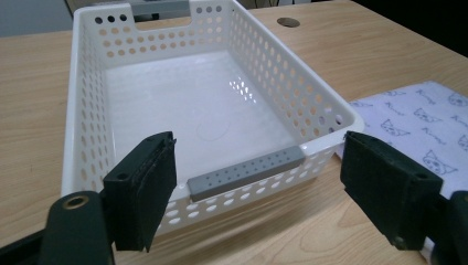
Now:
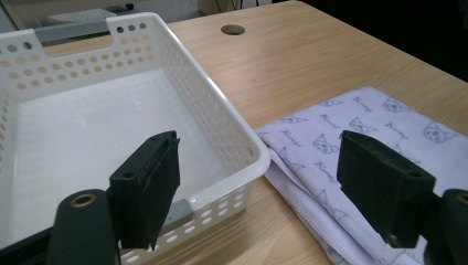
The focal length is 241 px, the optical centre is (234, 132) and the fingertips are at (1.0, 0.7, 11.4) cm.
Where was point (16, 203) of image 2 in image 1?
[114, 149]
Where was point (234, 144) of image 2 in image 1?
[317, 114]
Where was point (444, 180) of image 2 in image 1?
out of view
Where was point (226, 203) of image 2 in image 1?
[310, 165]
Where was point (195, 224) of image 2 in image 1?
[281, 180]
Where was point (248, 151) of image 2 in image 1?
[336, 120]
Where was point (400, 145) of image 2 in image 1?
[466, 136]
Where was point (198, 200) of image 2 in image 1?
[309, 148]
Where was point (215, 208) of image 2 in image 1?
[303, 167]
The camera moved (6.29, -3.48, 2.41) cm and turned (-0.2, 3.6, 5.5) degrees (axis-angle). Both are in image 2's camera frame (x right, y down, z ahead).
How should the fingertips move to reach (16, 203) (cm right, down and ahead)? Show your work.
Match in image 1: (114, 149)
Lens distortion: small
With the camera's turn undone = (114, 149) rotated by (0.2, -3.6, -5.5) degrees = (97, 161)
Disparity in x = 97 - 16 = 81 px
Pixels from centre = 97 - 234 = -137 px
Depth = (focal length · move right - pixels from centre · move ahead) / disparity = (241 · 6.29 - (-137) · 2.41) / 81 = (1515.89 - (-330.17)) / 81 = 1846.06 / 81 = 22.8 cm
Right of the camera ≈ -20.9 cm
Down from the camera ≈ 6.8 cm
From the fingertips = (right, down, depth) - fingertips = (-20.9, 6.8, 22.8) - (1.0, 0.7, 11.4) = (-21.9, 6.1, 11.4) cm
Between the fingers? no
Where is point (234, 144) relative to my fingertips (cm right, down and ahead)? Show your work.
Match in image 1: (317, 114)
Lens distortion: small
With the camera's turn undone = (317, 114) rotated by (0.2, -3.6, -5.5) degrees = (298, 106)
Disparity in x = 298 - 234 = 64 px
Pixels from centre = 298 - 234 = 64 px
Depth = (focal length · move right - pixels from centre · move ahead) / disparity = (241 · 6.29 - 64 · 2.41) / 64 = (1515.89 - 154.24) / 64 = 1361.65 / 64 = 21.3 cm
Right of the camera = (x - centre x) · depth / focal length = (234 - 234) · 21.3 / 241 = 0.0 cm
Down from the camera = (y - centre y) · depth / focal length = (144 - 132) · 21.3 / 241 = 1.1 cm
From the fingertips = (right, down, depth) - fingertips = (0.0, 1.1, 21.3) - (1.0, 0.7, 11.4) = (-1.0, 0.4, 9.9) cm
Between the fingers? no
